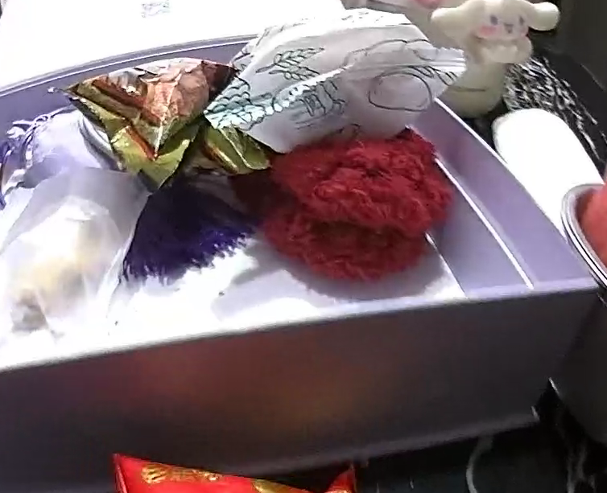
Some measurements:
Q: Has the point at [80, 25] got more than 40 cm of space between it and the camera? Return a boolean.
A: False
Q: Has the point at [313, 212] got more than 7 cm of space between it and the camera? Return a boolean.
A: True
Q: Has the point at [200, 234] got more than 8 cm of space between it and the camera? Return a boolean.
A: True
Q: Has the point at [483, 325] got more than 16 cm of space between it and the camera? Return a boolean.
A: False
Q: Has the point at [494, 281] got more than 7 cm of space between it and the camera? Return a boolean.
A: True
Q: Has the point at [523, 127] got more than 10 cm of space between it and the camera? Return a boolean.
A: True
